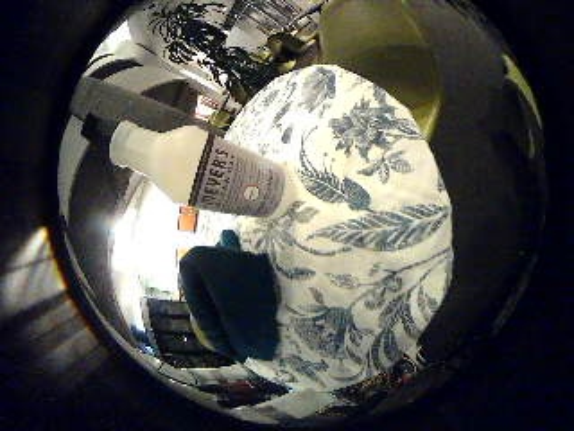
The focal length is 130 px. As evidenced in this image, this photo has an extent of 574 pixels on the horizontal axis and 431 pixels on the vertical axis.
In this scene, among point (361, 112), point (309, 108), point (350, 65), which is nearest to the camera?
point (361, 112)

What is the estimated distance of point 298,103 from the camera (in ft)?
0.75

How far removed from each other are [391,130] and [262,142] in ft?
0.80

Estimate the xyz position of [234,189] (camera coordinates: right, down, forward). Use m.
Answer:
(-0.065, 0.008, 0.115)

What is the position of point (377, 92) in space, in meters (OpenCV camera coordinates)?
(0.086, -0.104, 0.130)

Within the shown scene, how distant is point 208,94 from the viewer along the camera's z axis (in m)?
3.37

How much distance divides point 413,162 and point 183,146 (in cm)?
18.9

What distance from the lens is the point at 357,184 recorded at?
4.87 inches

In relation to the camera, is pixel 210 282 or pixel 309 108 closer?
pixel 210 282

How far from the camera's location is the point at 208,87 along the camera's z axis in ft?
10.38

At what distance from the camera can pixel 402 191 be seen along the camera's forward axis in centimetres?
9.6

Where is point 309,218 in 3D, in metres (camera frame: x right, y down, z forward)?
(0.005, 0.042, 0.150)

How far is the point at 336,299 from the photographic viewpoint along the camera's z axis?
10.2 cm

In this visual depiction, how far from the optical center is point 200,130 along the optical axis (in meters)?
0.10

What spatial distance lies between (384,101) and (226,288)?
260 mm

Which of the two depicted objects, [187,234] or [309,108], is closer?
[309,108]

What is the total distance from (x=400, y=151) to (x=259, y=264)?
0.20 m

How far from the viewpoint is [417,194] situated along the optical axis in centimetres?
8.7

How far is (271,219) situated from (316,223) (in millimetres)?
81

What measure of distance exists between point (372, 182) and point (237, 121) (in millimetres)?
590

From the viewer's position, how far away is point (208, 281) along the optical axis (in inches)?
3.55

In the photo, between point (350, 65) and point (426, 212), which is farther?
point (350, 65)

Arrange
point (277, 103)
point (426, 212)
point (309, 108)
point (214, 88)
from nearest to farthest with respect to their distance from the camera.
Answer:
point (426, 212)
point (309, 108)
point (277, 103)
point (214, 88)
